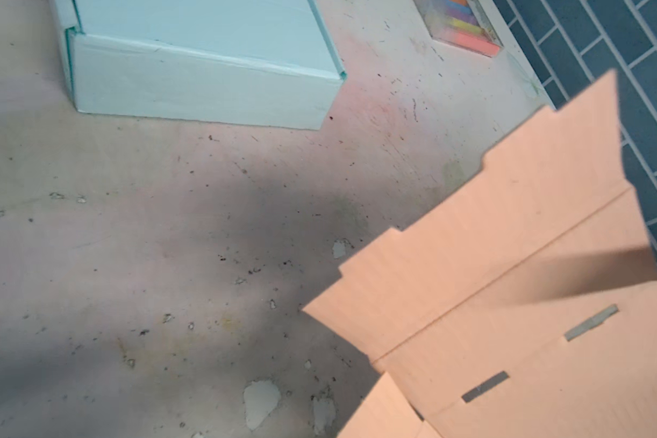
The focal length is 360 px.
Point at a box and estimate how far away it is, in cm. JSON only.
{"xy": [191, 29], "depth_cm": 18.4}
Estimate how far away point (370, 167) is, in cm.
28.7
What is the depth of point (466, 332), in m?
0.129
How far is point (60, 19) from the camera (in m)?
0.150
